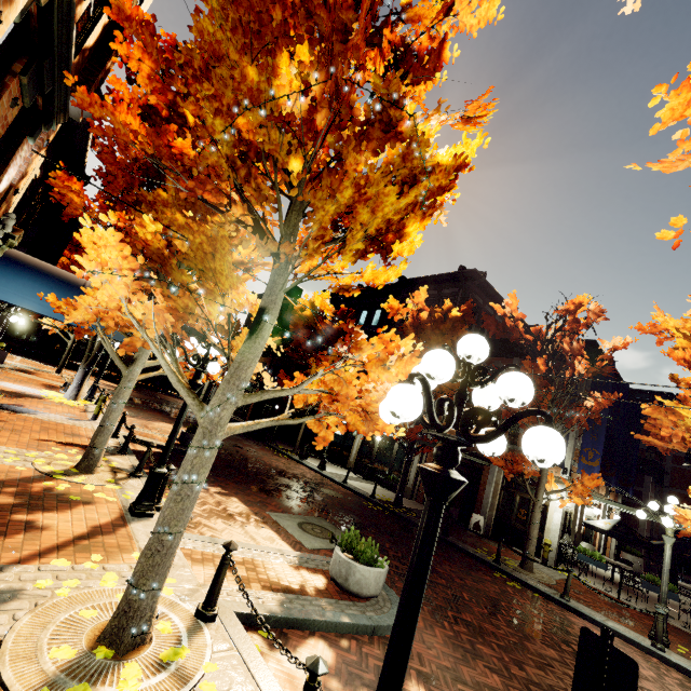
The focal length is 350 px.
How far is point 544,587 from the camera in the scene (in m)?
10.5

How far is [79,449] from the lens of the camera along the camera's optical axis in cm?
912

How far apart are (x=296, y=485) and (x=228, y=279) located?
36.5ft

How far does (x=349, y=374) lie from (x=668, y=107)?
359 cm

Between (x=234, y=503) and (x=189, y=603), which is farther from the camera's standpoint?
(x=234, y=503)

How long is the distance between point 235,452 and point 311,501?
616cm

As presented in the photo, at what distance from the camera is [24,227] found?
1031 centimetres

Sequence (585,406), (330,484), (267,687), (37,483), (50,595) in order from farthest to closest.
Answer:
(330,484)
(585,406)
(37,483)
(50,595)
(267,687)

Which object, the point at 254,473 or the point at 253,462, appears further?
the point at 253,462

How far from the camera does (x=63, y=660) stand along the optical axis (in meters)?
3.06

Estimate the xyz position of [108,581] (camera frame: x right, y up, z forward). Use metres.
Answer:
(-2.94, -2.93, 4.29)

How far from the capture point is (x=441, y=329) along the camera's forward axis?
52.1 ft

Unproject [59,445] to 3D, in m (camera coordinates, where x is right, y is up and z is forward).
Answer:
(-7.39, -2.59, 8.95)

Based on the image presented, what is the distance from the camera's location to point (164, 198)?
7332 millimetres

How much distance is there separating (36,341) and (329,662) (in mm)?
47591

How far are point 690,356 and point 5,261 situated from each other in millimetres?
16693

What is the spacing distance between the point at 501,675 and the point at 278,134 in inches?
326

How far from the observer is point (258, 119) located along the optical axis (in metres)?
3.84

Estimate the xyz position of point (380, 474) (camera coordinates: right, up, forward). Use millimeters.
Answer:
(2174, -7994, 21406)

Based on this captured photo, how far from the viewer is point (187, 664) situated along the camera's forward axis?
3453 mm

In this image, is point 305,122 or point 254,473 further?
point 254,473

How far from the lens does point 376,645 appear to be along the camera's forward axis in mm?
5082

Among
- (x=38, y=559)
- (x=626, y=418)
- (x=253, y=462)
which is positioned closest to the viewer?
(x=38, y=559)
